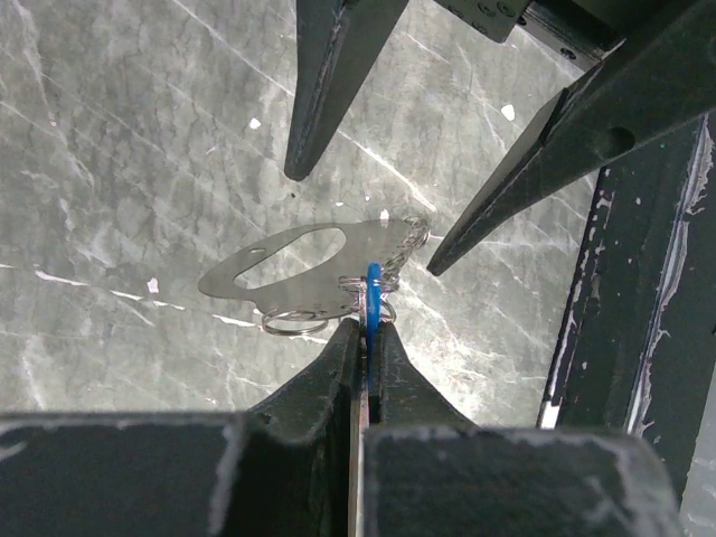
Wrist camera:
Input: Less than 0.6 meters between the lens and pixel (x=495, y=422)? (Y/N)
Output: Y
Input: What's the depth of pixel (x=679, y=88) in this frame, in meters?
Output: 0.090
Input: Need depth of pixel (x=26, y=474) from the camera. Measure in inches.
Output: 1.3
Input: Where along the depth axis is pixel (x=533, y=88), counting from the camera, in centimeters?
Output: 30.8
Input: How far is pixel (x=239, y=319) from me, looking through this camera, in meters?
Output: 0.292
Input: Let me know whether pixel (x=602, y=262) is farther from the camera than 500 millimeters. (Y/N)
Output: N
